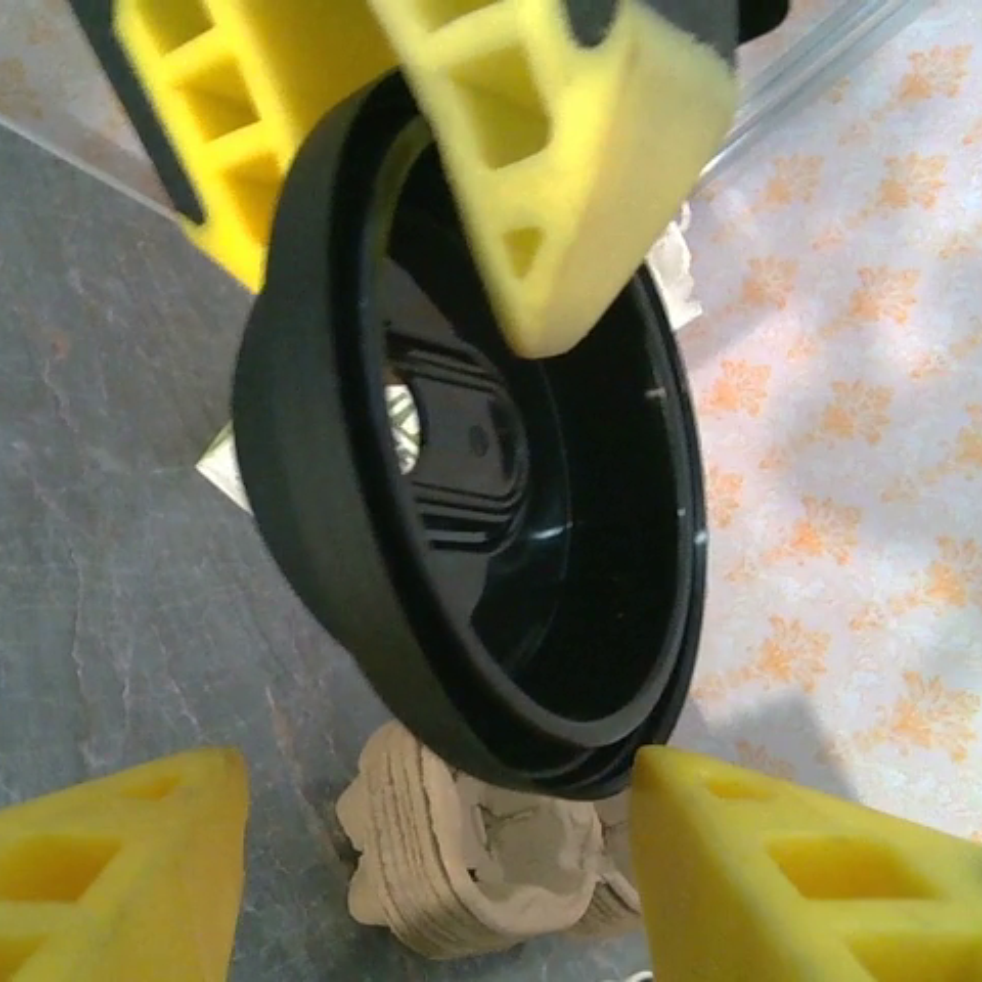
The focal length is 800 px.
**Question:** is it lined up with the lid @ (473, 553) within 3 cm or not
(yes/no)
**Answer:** yes

